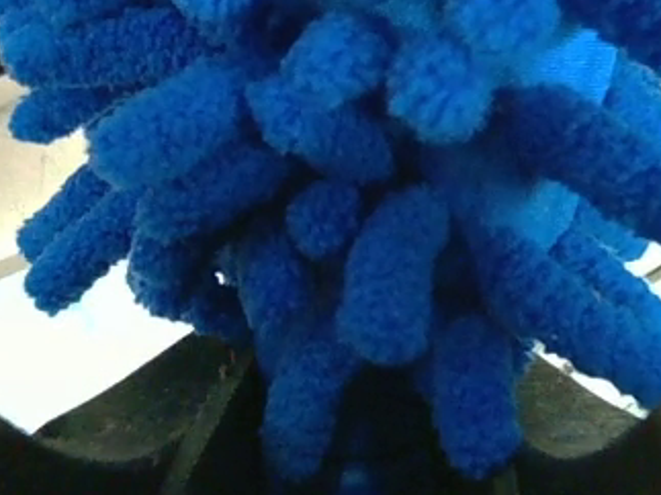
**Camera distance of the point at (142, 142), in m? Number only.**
0.078

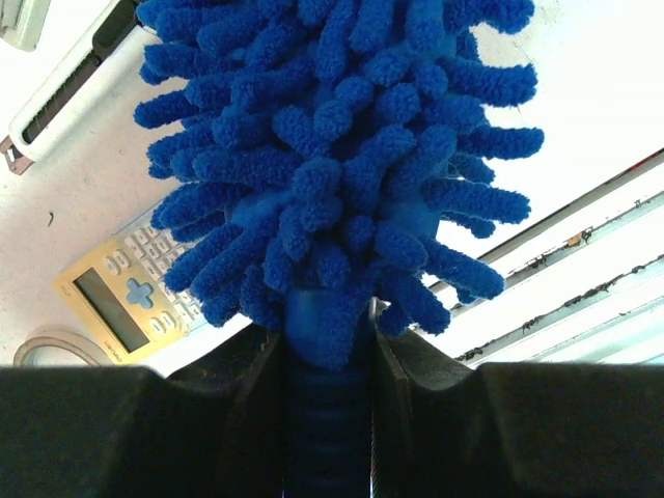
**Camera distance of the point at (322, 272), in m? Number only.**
0.092

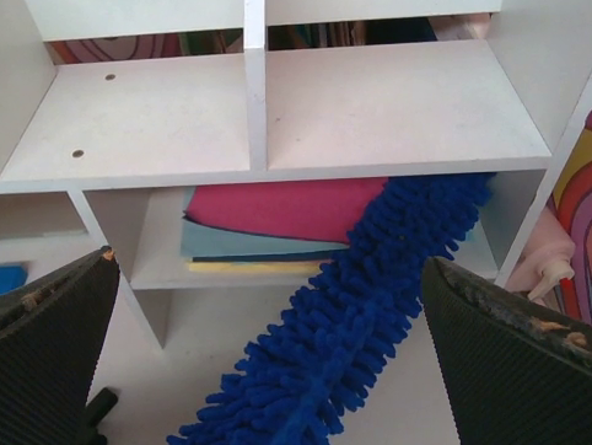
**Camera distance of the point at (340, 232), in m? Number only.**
0.423

